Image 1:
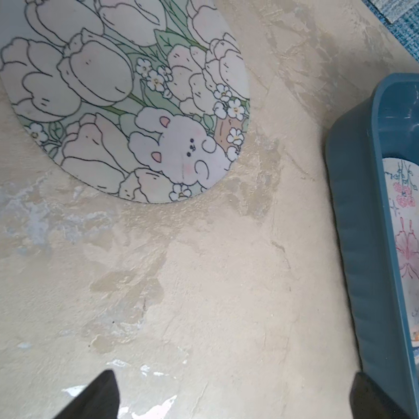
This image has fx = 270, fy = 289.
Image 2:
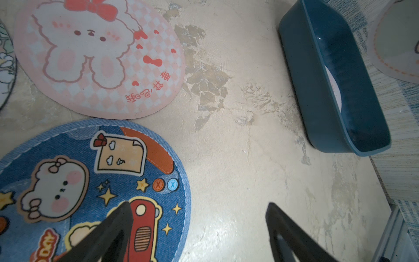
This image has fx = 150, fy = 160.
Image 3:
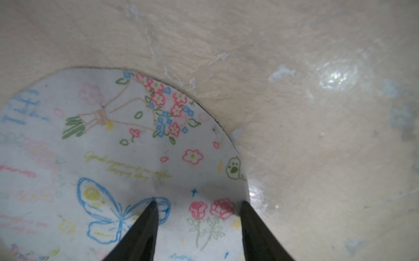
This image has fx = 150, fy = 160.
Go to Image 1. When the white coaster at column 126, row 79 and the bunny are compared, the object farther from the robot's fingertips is the white coaster.
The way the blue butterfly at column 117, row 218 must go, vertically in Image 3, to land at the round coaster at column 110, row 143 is up.
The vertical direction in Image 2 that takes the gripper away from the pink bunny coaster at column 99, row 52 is down.
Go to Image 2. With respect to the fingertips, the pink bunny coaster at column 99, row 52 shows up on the left side of the frame.
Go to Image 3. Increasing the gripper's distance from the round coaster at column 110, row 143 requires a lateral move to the right.
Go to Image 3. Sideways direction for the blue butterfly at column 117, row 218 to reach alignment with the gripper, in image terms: right.
